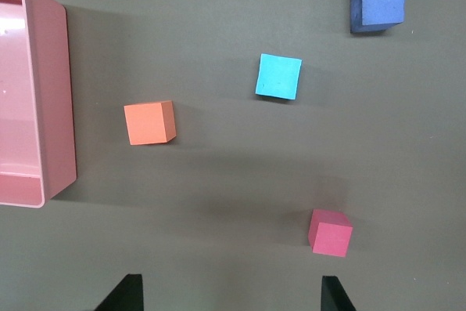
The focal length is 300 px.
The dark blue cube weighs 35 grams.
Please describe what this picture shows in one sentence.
Four cubes in orange, light blue, dark blue and pink sit on a grey surface beside a pink container, with two dark gripper tips at the bottom edge.

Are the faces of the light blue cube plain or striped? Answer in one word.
Plain

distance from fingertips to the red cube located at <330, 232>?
About 38.2 cm.

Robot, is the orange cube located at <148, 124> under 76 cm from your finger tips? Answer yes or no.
Yes.

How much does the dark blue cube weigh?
35 grams

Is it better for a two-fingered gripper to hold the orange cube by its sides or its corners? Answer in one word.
Sides

